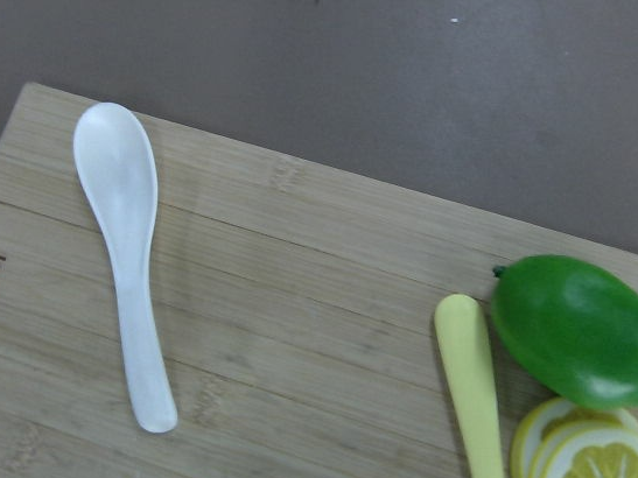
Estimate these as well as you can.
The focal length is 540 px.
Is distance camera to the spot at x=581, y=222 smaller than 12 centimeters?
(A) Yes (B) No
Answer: B
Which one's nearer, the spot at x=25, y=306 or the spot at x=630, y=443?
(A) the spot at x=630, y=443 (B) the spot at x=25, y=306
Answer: A
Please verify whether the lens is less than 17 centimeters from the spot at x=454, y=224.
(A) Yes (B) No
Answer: B
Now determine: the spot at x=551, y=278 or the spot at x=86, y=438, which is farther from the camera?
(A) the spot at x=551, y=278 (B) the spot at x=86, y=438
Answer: B
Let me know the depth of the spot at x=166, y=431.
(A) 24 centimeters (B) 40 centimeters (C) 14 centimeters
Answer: A
